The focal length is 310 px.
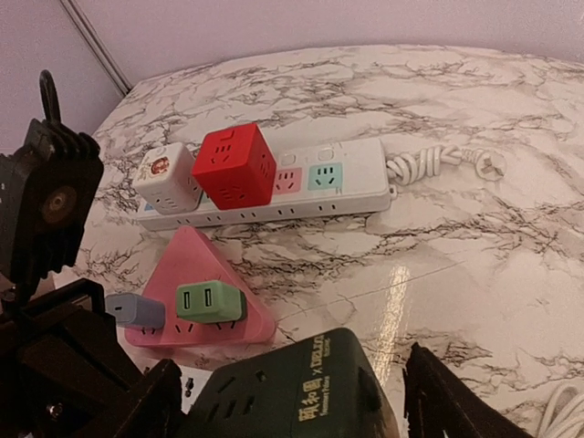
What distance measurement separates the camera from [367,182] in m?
0.289

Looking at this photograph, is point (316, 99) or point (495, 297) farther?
point (316, 99)

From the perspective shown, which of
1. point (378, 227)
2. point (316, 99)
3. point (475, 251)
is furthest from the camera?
point (316, 99)

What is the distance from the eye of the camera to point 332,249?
0.297 meters

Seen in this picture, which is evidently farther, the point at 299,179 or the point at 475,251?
the point at 299,179

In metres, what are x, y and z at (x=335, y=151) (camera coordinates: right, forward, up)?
(0.053, 0.325, 0.068)

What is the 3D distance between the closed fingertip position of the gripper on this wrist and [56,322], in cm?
9.5

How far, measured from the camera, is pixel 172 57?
2.230 feet

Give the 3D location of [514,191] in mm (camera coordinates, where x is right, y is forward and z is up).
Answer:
(237, 265, 27)

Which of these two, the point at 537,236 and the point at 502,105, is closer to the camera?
the point at 537,236

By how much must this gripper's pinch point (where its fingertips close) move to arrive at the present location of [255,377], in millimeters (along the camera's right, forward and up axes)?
(-11, 2, -2)

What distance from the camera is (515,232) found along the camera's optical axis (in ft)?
0.796

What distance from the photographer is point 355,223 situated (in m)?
0.306

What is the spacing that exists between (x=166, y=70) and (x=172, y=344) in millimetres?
716

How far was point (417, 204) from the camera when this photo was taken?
29.4 centimetres

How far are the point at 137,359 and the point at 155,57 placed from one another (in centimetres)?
71.7

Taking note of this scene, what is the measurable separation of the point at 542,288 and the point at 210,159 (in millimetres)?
326

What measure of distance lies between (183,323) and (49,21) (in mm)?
838

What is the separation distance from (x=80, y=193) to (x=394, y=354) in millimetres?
236

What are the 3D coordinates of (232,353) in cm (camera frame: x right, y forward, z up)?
(-4.8, 26.5, -12.4)

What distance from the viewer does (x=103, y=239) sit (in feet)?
1.356

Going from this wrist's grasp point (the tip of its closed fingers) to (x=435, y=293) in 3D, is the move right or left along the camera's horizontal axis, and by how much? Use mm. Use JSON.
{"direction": "right", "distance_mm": 126}

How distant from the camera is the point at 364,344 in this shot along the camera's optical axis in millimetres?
237

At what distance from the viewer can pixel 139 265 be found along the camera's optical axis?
36.1cm

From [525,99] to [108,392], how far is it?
516 millimetres

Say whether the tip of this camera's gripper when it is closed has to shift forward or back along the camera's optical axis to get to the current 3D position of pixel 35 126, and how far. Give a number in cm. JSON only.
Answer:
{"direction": "back", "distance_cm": 1.8}

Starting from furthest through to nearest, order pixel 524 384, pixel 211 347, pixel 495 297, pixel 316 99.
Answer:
pixel 316 99, pixel 211 347, pixel 495 297, pixel 524 384
